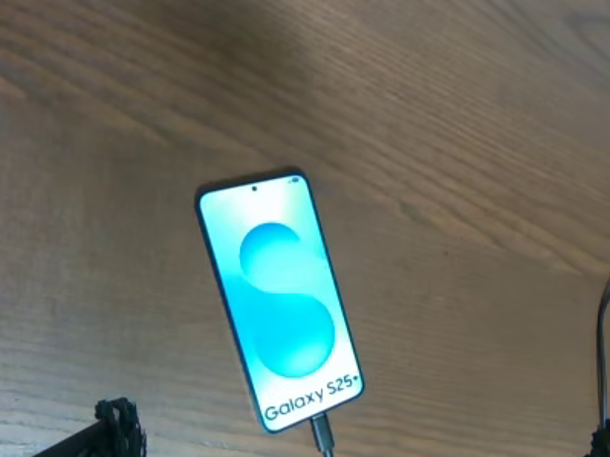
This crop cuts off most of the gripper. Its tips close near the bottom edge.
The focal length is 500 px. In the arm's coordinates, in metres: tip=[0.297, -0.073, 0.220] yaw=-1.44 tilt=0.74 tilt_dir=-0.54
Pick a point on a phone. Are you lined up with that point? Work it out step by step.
Phone: pixel (256, 208)
Going straight down, the gripper lands at: (174, 364)
Offset right in the picture ~ 0.042 m
Offset up in the picture ~ 0.096 m
Picture right, in the arm's axes = (cos(yaw), sin(yaw)) = (cos(-1.44), sin(-1.44)) = (0.130, -0.991)
Picture up, in the arm's axes = (-sin(yaw), cos(yaw)) = (0.991, 0.130)
Move = offset right * picture right + offset up * picture up = 0.042 * (0.130, -0.991) + 0.096 * (0.991, 0.130) = (0.101, -0.029) m
New position = tip + move = (0.297, -0.073) + (0.101, -0.029) = (0.398, -0.102) m
Length of the move = sqrt(0.101**2 + (-0.029)**2) = 0.105 m
Lined up (within 0.02 m)? 0.105 >= 0.02, so no
